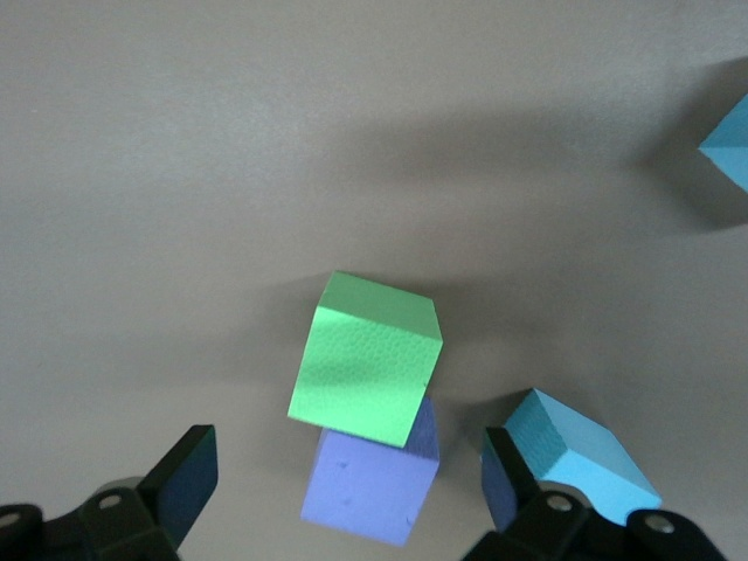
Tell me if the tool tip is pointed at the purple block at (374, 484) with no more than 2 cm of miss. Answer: No.
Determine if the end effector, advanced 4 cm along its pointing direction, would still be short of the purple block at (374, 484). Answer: Yes.
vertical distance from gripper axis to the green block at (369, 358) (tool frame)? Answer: 2.4 cm up.
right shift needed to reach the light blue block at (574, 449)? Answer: Yes.
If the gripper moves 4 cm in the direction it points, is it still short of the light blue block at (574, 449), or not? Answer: Yes.
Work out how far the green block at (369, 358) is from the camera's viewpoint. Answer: Approximately 21.0 cm.
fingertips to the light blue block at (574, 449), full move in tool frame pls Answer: 11.0 cm right, 2.6 cm down, 6.2 cm forward.
